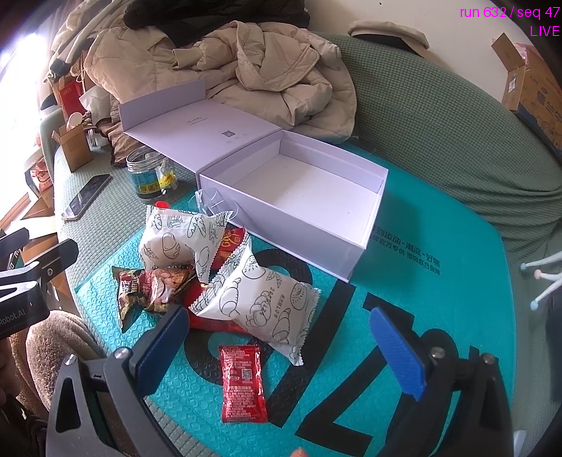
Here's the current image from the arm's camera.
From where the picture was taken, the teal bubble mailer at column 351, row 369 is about 17.9 cm away.
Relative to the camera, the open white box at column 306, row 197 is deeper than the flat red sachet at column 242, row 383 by 18.1 cm.
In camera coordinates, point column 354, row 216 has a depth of 32.4 cm.
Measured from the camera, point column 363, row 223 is 31.5 cm away.
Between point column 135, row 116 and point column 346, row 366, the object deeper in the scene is point column 135, row 116.
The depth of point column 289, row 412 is 15.0 cm.
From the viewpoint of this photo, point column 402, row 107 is 40.1 cm away.
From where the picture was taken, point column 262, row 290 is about 16.9 cm away.
